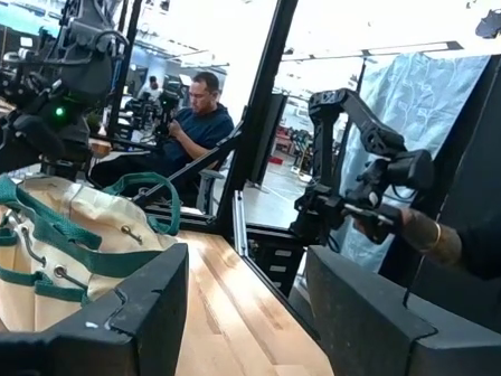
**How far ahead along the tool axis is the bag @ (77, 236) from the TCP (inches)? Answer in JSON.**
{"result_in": 5.8}

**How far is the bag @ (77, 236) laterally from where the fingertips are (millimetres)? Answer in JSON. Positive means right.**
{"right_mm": -113}

